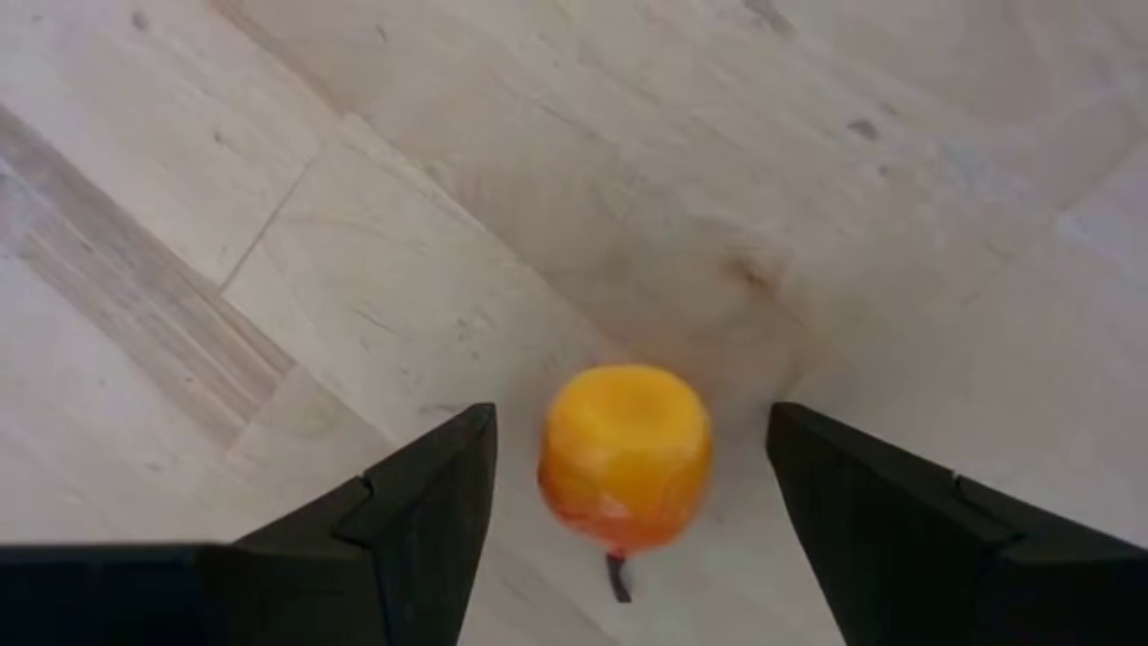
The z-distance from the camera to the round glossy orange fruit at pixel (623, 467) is 94 millimeters.
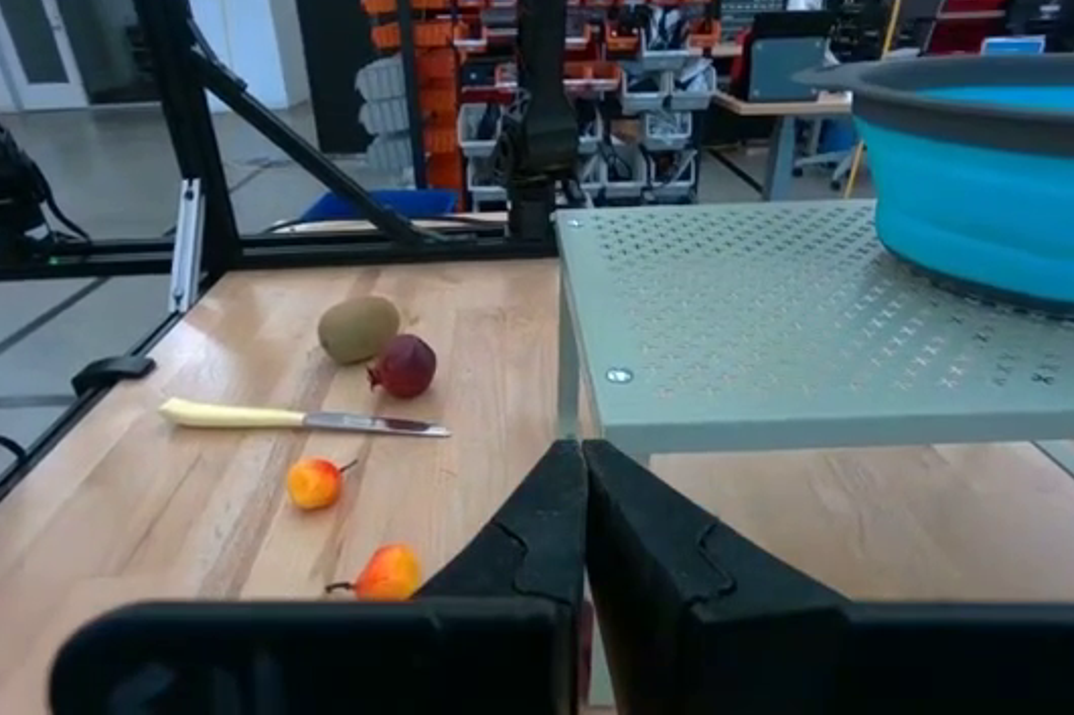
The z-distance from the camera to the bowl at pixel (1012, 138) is 218 millimeters.
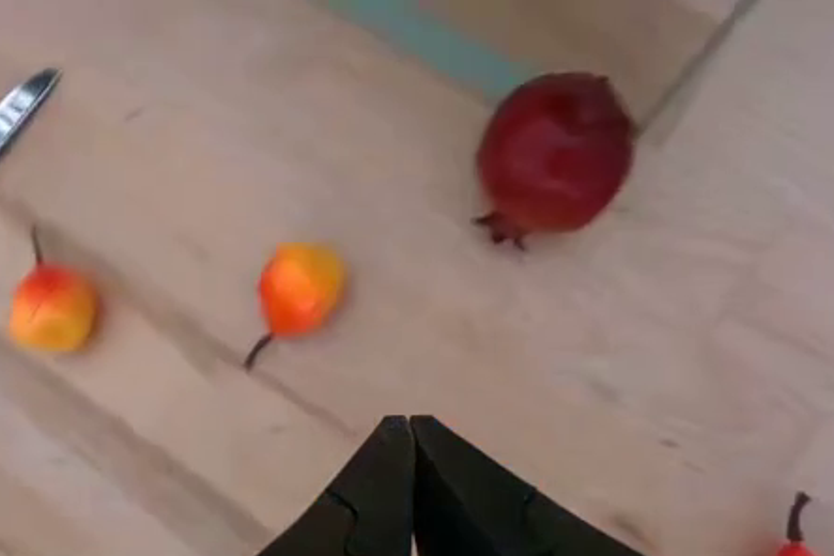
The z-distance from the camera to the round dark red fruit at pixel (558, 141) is 173 millimeters.
